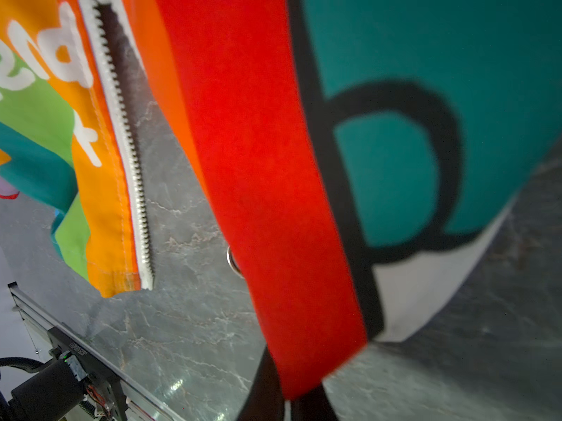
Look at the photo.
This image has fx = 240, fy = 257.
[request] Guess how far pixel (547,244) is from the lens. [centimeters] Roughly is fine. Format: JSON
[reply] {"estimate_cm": 6}
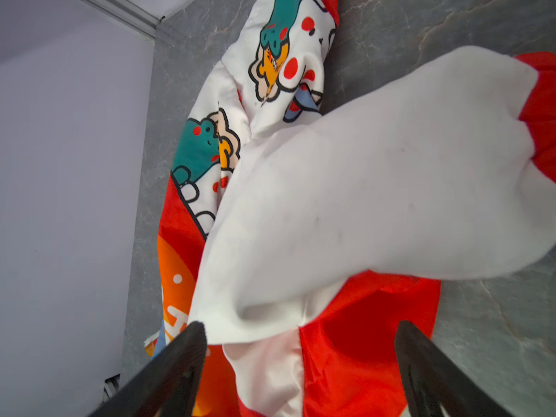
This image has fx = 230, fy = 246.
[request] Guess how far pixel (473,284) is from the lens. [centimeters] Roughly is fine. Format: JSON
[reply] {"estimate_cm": 13}
